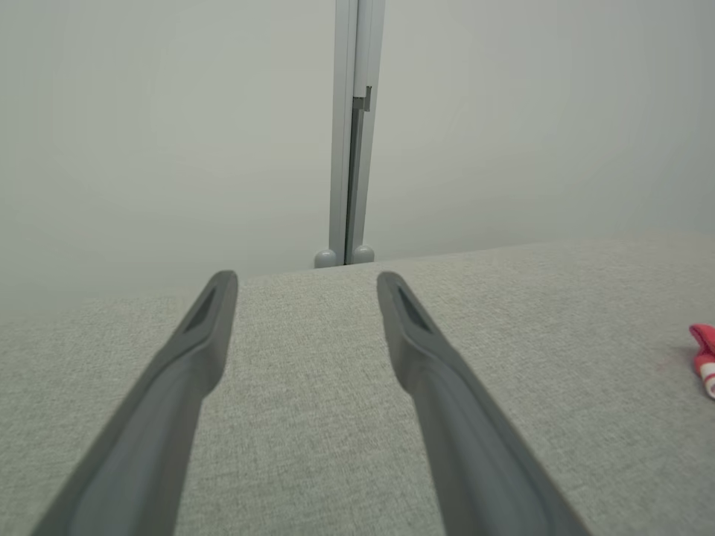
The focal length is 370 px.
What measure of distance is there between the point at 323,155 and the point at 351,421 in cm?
45.2

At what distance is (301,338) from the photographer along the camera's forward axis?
235 mm

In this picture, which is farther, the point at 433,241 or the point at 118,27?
the point at 433,241

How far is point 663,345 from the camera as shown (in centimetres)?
24.9

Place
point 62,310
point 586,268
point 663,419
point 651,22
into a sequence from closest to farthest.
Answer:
point 663,419
point 62,310
point 586,268
point 651,22

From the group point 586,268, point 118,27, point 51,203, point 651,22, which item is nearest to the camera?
point 586,268

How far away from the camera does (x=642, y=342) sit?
0.826 feet

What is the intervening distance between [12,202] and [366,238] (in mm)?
536

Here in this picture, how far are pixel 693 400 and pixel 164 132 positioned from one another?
1.880ft

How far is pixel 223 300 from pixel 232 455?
0.106 meters

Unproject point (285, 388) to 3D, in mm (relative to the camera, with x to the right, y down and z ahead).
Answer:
(-39, 65, 196)

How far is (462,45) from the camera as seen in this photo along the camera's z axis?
54.4 cm

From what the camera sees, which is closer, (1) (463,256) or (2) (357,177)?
(1) (463,256)

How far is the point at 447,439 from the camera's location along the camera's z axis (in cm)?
6.5

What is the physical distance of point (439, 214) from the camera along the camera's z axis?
0.677 meters

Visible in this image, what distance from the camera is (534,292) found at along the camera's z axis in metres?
0.308

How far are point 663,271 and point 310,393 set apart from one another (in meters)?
0.356

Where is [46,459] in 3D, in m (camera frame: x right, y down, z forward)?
(-0.139, 0.087, 0.147)

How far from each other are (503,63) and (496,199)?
22.9 centimetres

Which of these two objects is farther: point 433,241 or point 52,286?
point 433,241

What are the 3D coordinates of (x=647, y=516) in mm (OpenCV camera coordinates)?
(115, 98, 151)

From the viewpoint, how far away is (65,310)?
0.258 metres

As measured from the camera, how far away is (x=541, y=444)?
0.178 m
